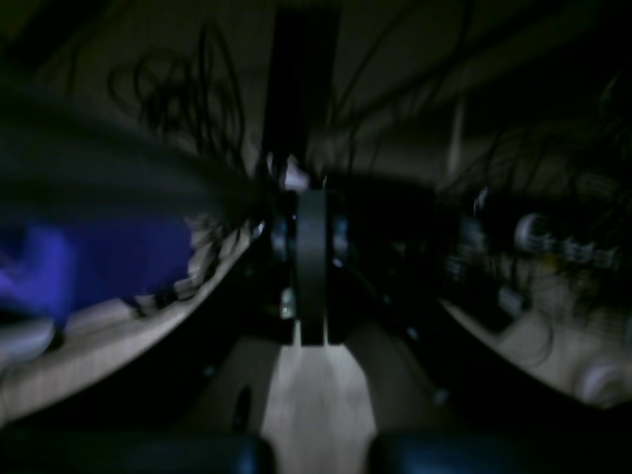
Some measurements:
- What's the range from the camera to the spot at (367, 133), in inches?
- 24.8in
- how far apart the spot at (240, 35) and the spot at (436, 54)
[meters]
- 0.356m
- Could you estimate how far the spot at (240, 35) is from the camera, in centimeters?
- 67.5cm
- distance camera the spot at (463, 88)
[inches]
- 23.3in
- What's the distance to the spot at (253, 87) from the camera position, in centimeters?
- 68.8cm
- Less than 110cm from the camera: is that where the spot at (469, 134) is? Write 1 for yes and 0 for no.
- 1
